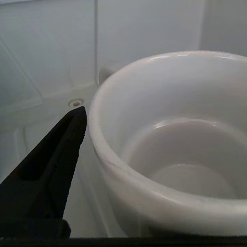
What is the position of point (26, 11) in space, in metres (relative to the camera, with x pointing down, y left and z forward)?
(-0.078, 0.067, 0.164)

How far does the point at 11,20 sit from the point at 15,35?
1.0cm

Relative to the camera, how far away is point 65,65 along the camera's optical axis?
0.643 ft

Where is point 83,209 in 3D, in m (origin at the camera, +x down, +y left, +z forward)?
(0.049, 0.022, 0.129)

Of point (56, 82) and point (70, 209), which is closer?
point (70, 209)

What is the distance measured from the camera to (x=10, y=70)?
182mm

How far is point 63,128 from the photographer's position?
10.1 cm

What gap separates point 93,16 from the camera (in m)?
0.181

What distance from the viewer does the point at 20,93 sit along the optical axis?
0.194 m

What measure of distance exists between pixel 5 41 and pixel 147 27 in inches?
4.53

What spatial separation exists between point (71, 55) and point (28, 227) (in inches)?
6.22

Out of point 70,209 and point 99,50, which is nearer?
point 70,209

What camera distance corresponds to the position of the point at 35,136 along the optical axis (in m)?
0.177

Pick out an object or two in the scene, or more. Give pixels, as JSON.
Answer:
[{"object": "cup", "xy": [214, 144]}]

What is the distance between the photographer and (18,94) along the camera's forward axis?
19.4 cm

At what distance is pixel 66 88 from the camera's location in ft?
0.678

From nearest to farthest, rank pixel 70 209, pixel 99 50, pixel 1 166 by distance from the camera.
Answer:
1. pixel 70 209
2. pixel 1 166
3. pixel 99 50

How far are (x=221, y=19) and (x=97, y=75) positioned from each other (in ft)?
0.407
